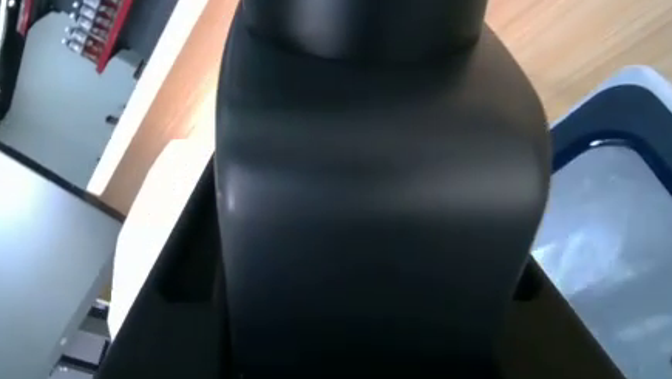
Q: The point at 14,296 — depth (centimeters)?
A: 65.9
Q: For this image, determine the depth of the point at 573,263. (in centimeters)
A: 19.0
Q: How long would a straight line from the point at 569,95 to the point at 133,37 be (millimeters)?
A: 2443
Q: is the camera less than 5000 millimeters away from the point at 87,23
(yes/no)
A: yes
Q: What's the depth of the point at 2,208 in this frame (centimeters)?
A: 58.0
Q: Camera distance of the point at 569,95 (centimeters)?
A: 26.8
